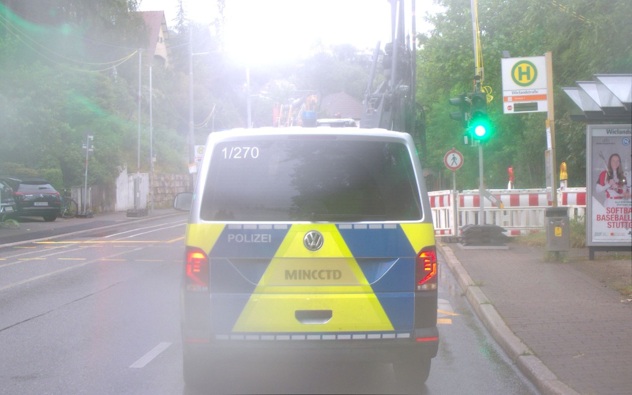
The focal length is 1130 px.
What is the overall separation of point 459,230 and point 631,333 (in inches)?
534

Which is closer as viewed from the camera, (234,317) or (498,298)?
(234,317)

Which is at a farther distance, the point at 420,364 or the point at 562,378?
the point at 562,378

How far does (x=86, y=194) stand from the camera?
40.2m

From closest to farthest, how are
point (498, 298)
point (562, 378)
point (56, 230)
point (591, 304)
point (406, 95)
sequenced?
1. point (562, 378)
2. point (591, 304)
3. point (498, 298)
4. point (56, 230)
5. point (406, 95)

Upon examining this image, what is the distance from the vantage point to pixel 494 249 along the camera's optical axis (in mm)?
21543

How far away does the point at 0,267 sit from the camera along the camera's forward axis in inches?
745

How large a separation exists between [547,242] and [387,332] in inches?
601

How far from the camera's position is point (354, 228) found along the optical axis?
7570 mm

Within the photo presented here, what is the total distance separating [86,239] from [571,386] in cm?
2010

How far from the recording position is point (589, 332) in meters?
10.8

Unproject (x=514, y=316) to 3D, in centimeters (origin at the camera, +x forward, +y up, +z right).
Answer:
(1193, -129, 213)

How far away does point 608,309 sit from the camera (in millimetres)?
12437

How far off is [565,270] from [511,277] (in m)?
1.19

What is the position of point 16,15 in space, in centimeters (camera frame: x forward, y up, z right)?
(4535, 712, -1194)

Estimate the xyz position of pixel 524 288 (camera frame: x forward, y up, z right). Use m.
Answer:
(14.59, -1.22, 2.72)

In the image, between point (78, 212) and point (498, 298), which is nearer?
point (498, 298)

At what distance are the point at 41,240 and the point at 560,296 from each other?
16.1 meters

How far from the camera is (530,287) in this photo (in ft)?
48.3

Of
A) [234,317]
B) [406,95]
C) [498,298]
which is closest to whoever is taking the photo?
[234,317]

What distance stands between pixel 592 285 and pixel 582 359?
5.70m

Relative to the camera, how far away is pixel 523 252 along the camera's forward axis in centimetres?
2088

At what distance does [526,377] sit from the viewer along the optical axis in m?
9.17
